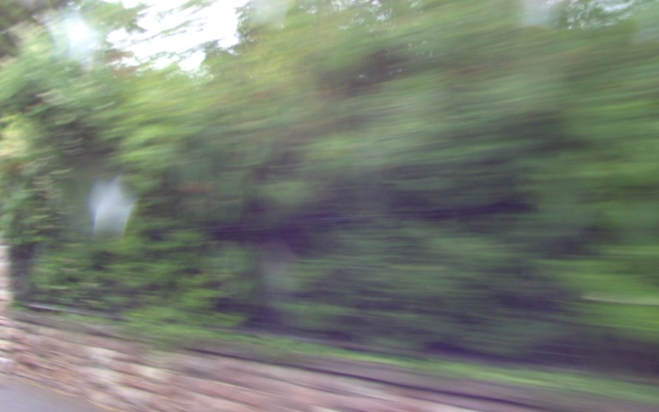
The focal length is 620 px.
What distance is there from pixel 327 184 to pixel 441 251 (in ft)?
4.26

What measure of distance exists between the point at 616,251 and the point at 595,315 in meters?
0.35

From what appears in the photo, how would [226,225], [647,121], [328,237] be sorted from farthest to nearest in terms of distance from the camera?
[226,225] > [328,237] > [647,121]

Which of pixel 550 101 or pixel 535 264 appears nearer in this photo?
pixel 550 101

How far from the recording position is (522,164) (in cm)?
295

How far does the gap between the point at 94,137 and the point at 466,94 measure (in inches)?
138

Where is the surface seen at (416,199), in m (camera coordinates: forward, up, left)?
(3.45, 0.04, -0.49)

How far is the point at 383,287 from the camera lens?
3754mm

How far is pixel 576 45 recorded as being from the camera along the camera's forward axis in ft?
9.10

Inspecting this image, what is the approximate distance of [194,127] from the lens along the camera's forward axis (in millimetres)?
4298

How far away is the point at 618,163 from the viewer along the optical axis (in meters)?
2.64

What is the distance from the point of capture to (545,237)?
116 inches

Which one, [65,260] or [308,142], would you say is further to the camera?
[65,260]

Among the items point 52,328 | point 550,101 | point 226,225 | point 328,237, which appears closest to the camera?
point 550,101

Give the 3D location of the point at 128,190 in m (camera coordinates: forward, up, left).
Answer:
(5.40, 0.12, 1.73)

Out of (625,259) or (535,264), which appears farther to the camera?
(535,264)

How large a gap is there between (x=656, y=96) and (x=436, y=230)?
49.5 inches

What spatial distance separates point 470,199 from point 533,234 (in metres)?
0.38

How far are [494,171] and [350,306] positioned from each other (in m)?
1.32

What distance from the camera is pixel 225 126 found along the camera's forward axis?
15.6ft

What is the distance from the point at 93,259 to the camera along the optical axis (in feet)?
20.2

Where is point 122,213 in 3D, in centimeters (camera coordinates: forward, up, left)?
(540, -7, 178)

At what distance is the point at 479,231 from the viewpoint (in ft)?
10.6
